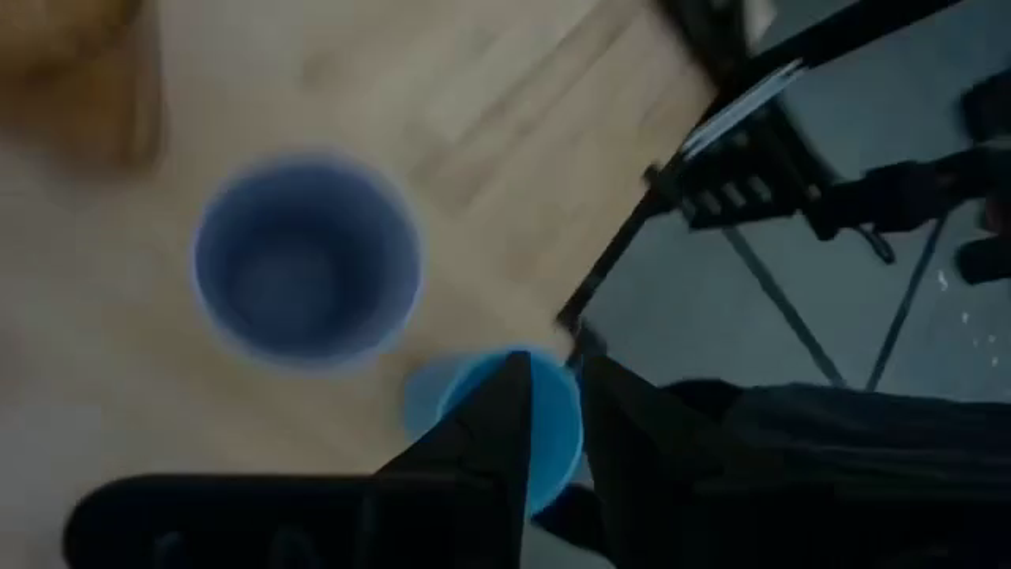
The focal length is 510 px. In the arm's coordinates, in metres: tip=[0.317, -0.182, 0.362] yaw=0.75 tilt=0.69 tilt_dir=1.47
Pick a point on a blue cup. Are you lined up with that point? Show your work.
Blue cup: at (307, 250)
Where the gripper would land, going straight down: (329, 351)
Offset right in the image ≈ -0.015 m
Offset up in the image ≈ 0.057 m
Image right, in the arm's axes = (cos(yaw), sin(yaw)) = (cos(0.75), sin(0.75)) = (0.732, 0.682)
Image up, in the arm's axes = (-sin(yaw), cos(yaw)) = (-0.682, 0.732)
Move = offset right × image right + offset up × image up = -0.015 × (0.732, 0.682) + 0.057 × (-0.682, 0.732) = (-0.050, 0.031) m
Target = tip + move = (0.317, -0.182) + (-0.050, 0.031) = (0.267, -0.151) m
Distance to move = √((-0.050)² + 0.031²) = 0.059 m
Lined up (within 0.02 m)? 0.059 ≥ 0.02, so no
